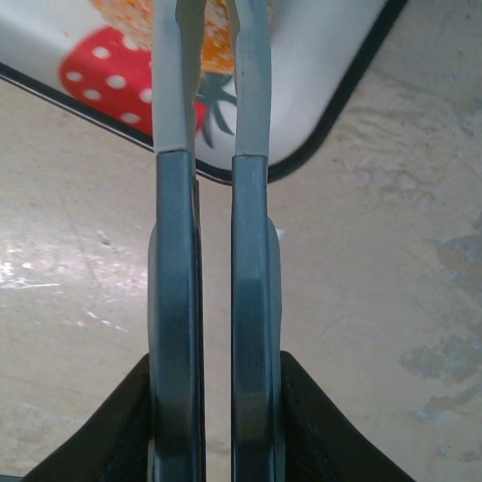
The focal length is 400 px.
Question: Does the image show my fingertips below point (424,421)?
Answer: no

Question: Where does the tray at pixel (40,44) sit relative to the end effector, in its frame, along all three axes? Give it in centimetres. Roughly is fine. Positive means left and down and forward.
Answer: (8, -7, 13)

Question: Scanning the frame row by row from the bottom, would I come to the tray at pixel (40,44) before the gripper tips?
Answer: no

